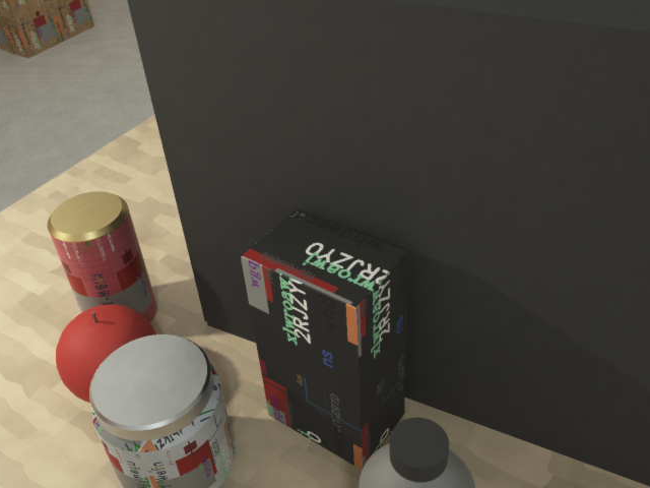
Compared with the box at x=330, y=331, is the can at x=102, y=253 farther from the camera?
yes
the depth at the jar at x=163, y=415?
about 43.2 cm
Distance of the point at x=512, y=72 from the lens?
about 34.9 cm
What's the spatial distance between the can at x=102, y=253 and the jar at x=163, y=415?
about 17.5 cm
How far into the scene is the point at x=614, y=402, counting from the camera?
about 45.2 cm
